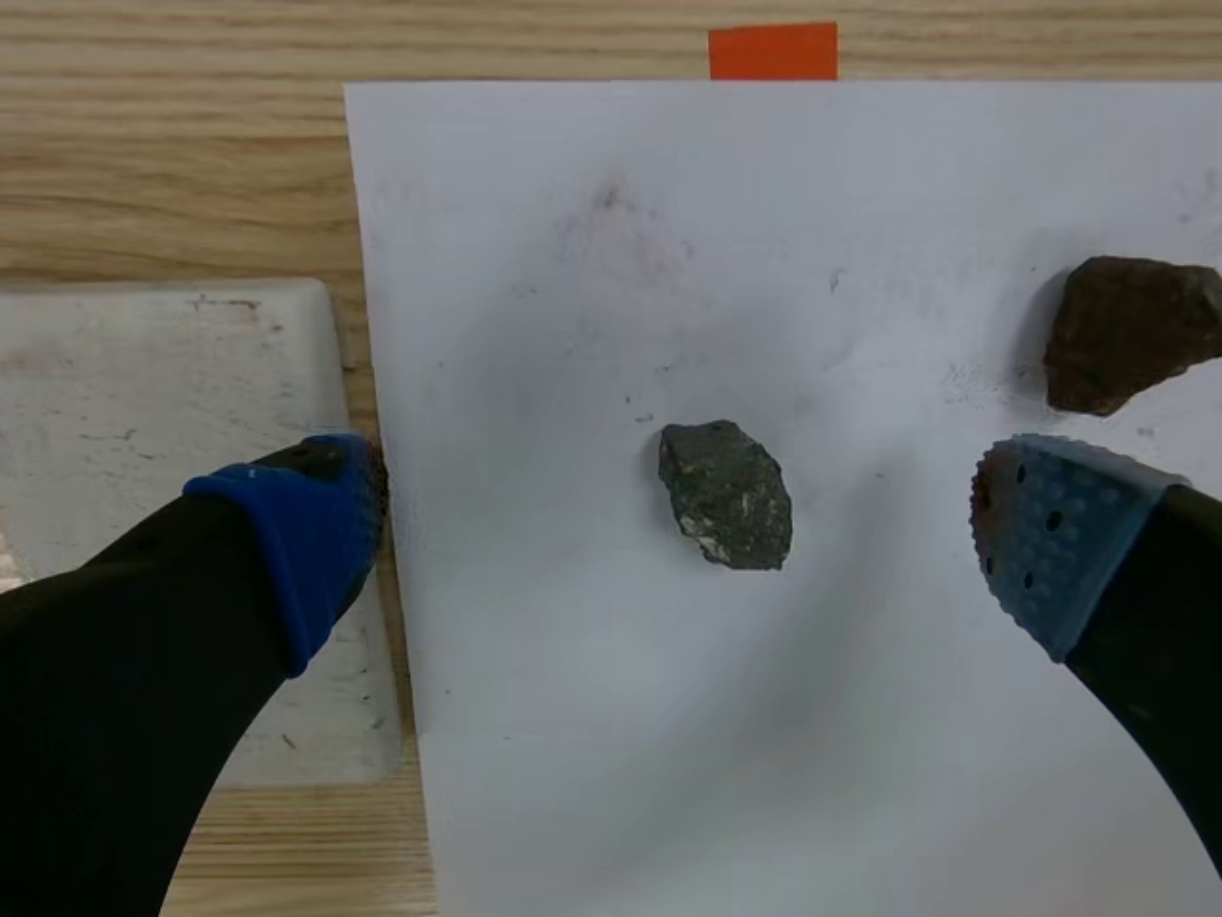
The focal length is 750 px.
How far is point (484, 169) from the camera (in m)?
0.123
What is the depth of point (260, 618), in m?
0.088
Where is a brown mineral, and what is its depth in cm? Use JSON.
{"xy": [1131, 333], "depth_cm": 11.9}
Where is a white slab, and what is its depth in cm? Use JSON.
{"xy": [153, 480], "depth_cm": 12.8}
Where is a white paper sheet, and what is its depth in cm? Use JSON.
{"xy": [802, 765], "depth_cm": 17.0}
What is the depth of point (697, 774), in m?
0.170
